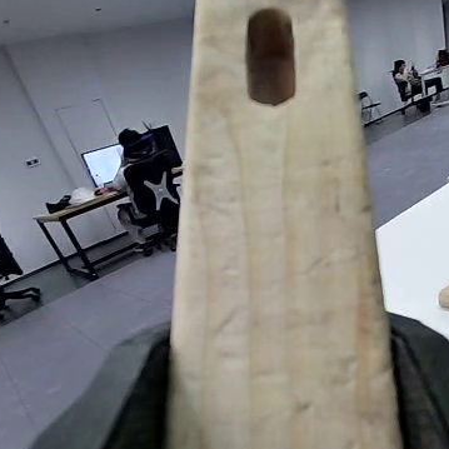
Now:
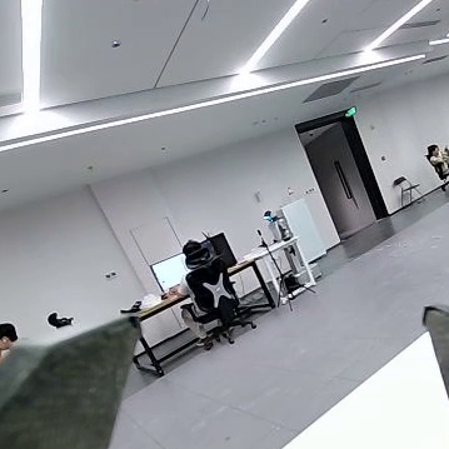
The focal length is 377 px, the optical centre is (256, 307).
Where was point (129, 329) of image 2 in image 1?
on the gripper
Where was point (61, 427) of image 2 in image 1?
on the gripper
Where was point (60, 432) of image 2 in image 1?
on the gripper
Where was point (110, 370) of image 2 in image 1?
on the gripper
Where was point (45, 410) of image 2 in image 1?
on the gripper
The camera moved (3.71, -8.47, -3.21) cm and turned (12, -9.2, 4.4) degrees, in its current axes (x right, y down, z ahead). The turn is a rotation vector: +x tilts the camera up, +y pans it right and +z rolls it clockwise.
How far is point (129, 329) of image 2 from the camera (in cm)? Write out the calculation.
In image 1: it moves with the camera, so can't triangulate
Depth by eye ≈ 8.5 cm
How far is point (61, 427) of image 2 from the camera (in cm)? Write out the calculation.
In image 1: it moves with the camera, so can't triangulate
Depth by eye ≈ 6.4 cm
